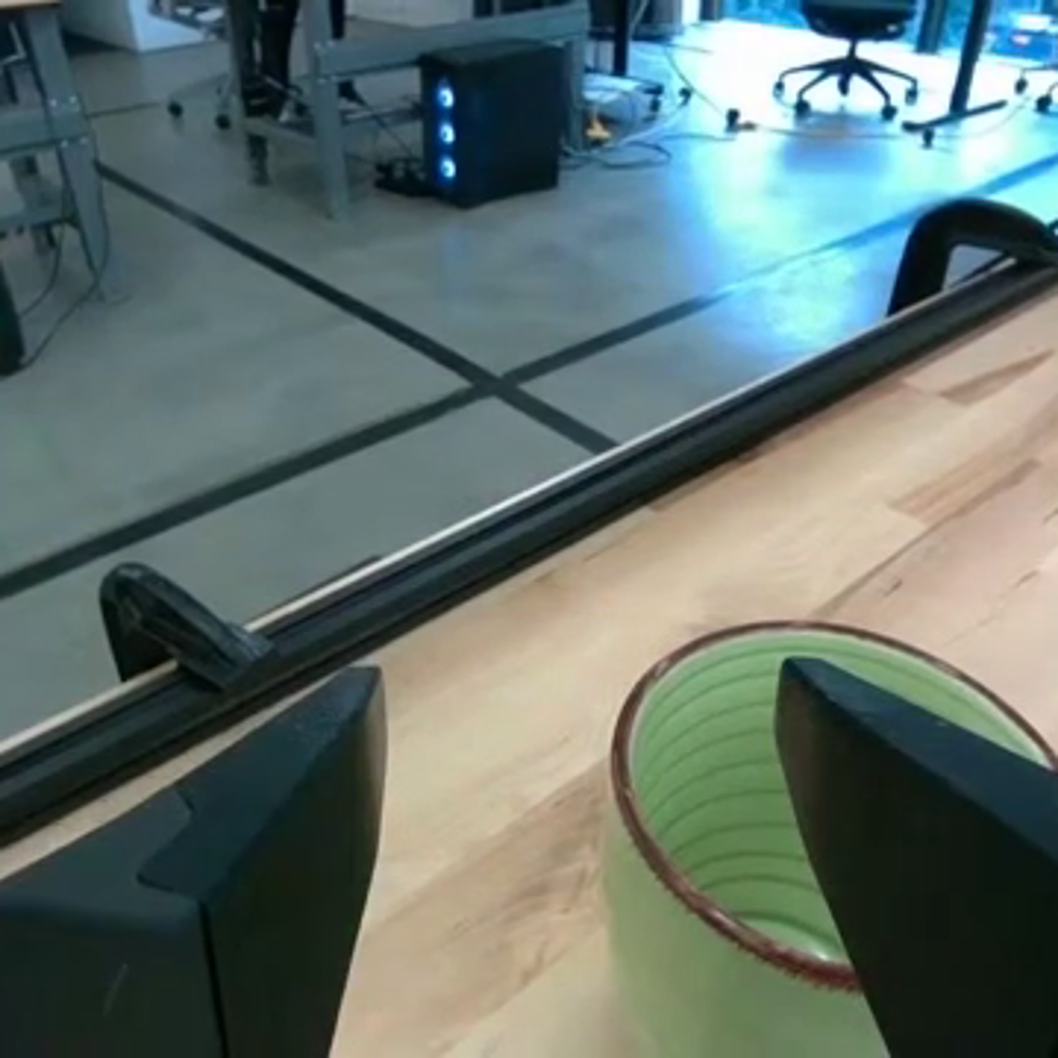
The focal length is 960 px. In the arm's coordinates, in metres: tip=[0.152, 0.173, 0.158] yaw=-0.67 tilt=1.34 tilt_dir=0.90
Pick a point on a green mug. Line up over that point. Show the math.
Green mug: pixel (736, 983)
Going straight down, the gripper lands: below the image
Offset right in the image ≈ 0.034 m
Offset up in the image ≈ 0.017 m
Image right, in the arm's axes = (cos(yaw), sin(yaw)) = (cos(-0.67), sin(-0.67)) = (0.784, -0.621)
Image up, in the arm's axes = (-sin(yaw), cos(yaw)) = (0.621, 0.784)
Move = offset right × image right + offset up × image up = 0.034 × (0.784, -0.621) + 0.017 × (0.621, 0.784) = (0.037, -0.008) m
Target = tip + move = (0.152, 0.173) + (0.037, -0.008) = (0.189, 0.165) m
Length of the move = √(0.037² + (-0.008)²) = 0.038 m
Lined up before moving (within 0.02 m)? 0.038 ≥ 0.02, so no
